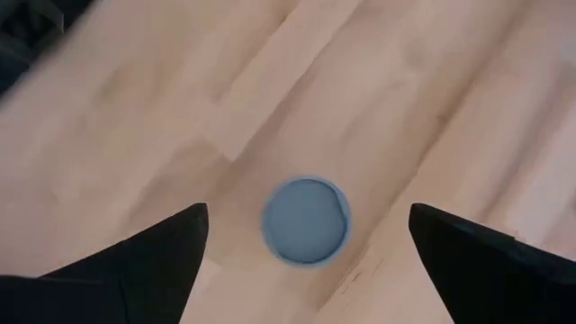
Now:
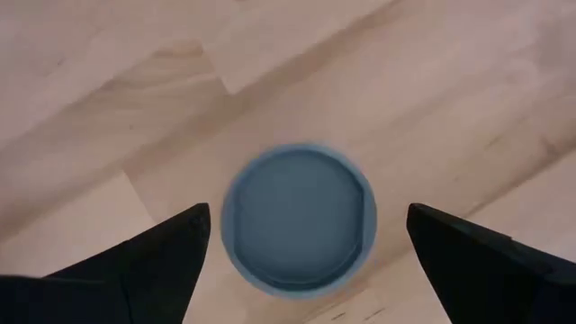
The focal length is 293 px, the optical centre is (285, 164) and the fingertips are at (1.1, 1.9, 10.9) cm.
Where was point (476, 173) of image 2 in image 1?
[402, 151]
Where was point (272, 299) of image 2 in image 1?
[313, 272]
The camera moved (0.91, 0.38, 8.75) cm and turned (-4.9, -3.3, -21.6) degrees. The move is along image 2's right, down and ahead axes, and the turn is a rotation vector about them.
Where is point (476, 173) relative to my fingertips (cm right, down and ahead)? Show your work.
In image 1: (402, 151)
Lens distortion: small
Without the rotation = (402, 151) rotated by (4.9, 3.3, 21.6) degrees = (423, 174)
Disparity in x = 423 - 476 = -53 px
Pixels from centre = 423 - 285 = 138 px
Depth = (focal length * move right - pixels from centre * move ahead) / disparity = (293 * 0.91 - 138 * 8.75) / (-53) = (266.63 - 1207.5) / (-53) = -940.87 / (-53) = 17.8 cm
Right of the camera = (x - centre x) * depth / focal length = (476 - 285) * 17.8 / 293 = 11.6 cm
Down from the camera = (y - centre y) * depth / focal length = (173 - 164) * 17.8 / 293 = 0.5 cm
Offset = (right, down, depth) - fingertips = (11.6, 0.5, 17.8) - (1.1, 1.9, 10.9) = (10.5, -1.4, 6.9) cm
Between the fingers? no
